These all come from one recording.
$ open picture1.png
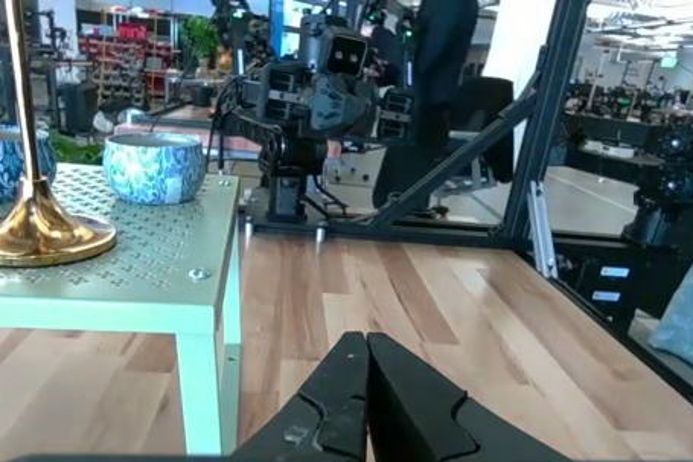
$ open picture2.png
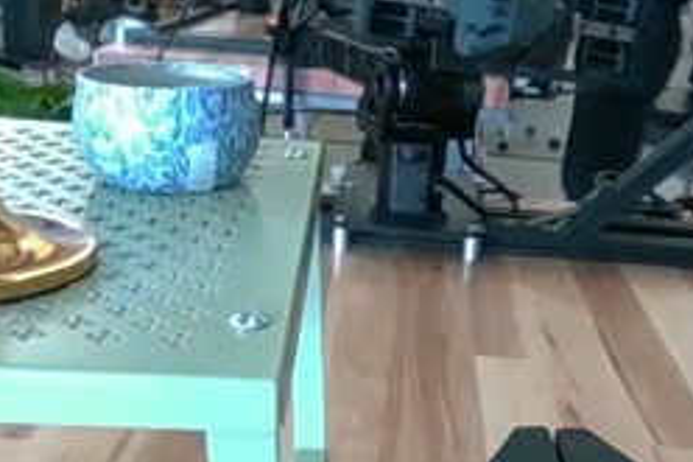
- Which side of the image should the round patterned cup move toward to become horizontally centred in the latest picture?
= right
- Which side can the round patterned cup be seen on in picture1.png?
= left
